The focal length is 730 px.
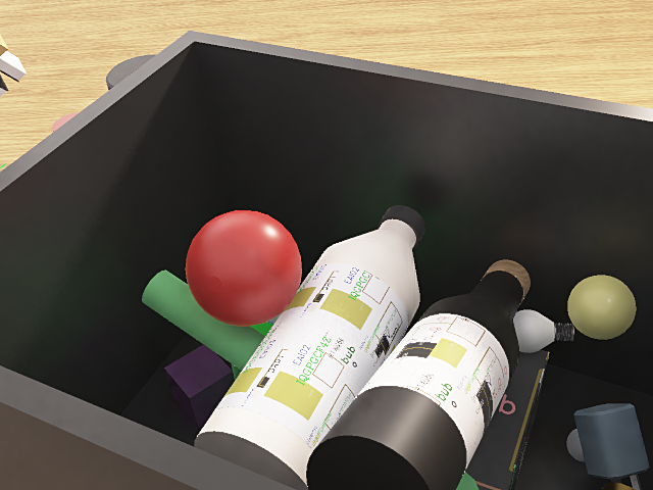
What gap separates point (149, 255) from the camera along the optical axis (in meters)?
0.521

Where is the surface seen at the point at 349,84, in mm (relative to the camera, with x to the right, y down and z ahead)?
(15, -103, 470)

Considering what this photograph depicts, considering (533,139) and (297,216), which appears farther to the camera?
(297,216)

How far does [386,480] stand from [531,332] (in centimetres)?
19.1

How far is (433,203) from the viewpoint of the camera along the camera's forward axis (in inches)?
19.73

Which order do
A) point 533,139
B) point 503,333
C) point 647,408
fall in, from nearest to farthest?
point 503,333, point 533,139, point 647,408

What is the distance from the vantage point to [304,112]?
0.502 m

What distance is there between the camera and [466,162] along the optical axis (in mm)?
468

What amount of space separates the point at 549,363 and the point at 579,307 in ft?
0.384

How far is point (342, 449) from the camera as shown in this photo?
30.3 centimetres

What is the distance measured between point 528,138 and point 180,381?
0.285 metres

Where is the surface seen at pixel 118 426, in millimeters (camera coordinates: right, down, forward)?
(-76, 66, 268)

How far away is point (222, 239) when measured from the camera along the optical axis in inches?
15.48

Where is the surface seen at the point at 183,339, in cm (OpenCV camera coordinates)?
(-11.6, 7.6, 59.0)

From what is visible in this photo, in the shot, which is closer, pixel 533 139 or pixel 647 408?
pixel 533 139

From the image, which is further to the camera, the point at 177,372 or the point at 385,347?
the point at 177,372

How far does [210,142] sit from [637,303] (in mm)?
323

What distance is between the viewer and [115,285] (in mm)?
494

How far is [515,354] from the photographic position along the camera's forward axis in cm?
39.8

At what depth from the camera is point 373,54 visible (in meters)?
2.867

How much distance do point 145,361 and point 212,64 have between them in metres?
0.225

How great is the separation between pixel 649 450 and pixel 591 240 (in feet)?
0.496

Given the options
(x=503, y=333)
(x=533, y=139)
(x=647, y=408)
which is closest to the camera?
(x=503, y=333)
